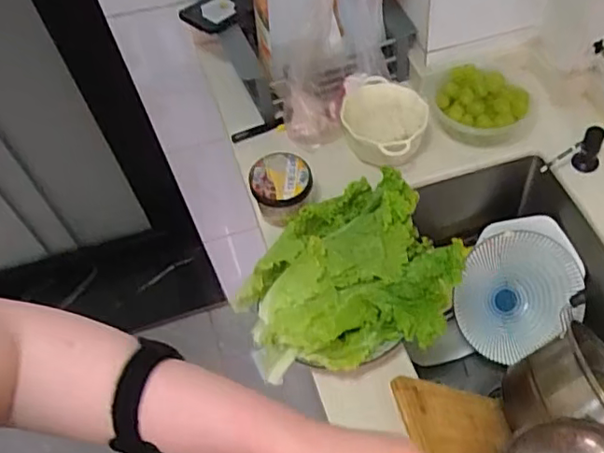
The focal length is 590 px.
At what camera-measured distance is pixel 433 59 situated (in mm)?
1007

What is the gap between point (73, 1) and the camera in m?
1.098

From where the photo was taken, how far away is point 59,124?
1471 mm

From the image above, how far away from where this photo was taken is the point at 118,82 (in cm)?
124.4

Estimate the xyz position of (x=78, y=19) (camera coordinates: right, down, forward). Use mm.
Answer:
(-357, -337, 1135)

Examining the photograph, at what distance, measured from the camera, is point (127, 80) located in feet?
4.047

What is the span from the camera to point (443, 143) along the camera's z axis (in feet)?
3.025

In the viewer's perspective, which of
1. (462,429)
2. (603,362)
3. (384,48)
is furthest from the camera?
(384,48)

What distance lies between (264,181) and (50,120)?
824 mm

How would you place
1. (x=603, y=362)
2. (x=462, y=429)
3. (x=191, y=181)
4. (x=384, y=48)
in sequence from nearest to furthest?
(x=462, y=429) < (x=603, y=362) < (x=384, y=48) < (x=191, y=181)

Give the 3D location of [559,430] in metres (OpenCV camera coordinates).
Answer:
(0.302, 0.238, 0.629)

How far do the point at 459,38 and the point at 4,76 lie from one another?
93.6 cm

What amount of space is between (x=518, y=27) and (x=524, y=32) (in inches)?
0.79

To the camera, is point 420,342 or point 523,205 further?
point 523,205

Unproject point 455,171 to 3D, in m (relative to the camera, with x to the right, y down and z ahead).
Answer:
(0.246, -0.085, 0.922)

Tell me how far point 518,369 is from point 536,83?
0.618 m

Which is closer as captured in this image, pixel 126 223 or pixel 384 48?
pixel 384 48

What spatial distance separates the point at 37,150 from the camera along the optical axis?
157.1 cm

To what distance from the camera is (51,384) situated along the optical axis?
42.8cm

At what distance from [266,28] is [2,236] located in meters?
1.068

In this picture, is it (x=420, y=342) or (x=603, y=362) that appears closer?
(x=420, y=342)

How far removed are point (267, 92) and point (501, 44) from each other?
392mm

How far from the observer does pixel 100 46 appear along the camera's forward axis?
1.166m
